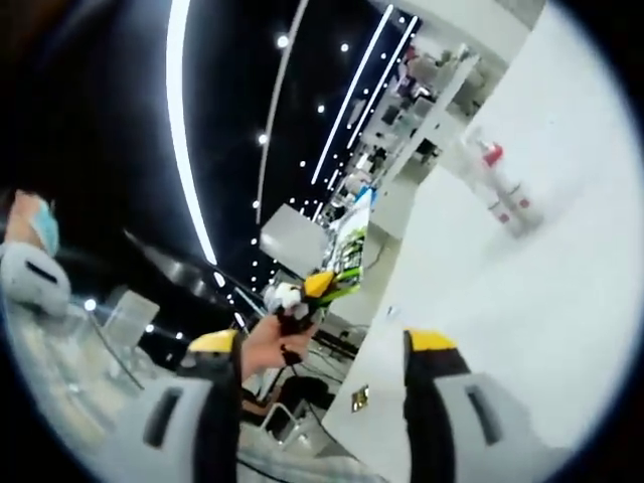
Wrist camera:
the long light strip located at x=180, y=132 distance from lens (feet) = 4.3
point x=389, y=254 distance from lens (feet) = 10.8
point x=472, y=157 distance from lens (feet) = 0.8
point x=337, y=107 distance from lens (feet) = 14.3
point x=239, y=104 distance from lens (feet) = 7.3
